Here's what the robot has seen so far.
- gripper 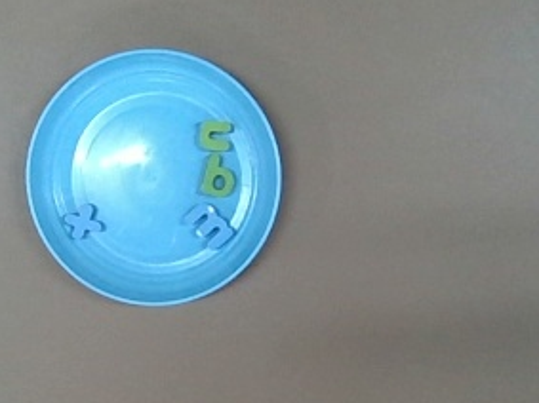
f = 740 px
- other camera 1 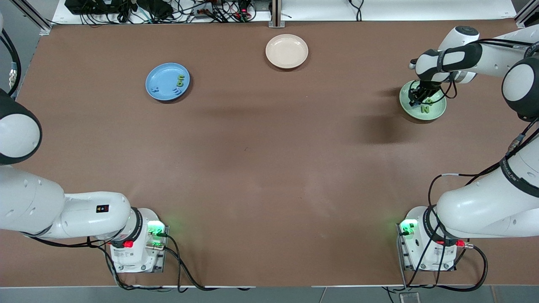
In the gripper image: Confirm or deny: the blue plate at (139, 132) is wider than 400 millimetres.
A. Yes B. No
B.
